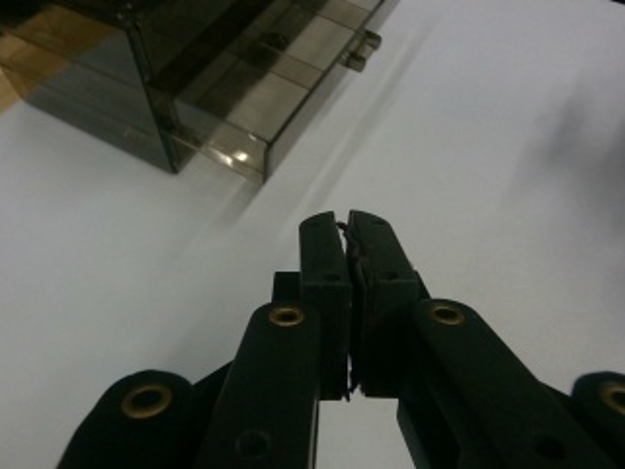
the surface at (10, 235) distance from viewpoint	0.242m
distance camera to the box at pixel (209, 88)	0.260m
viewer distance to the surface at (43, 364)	0.209m
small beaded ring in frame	NO
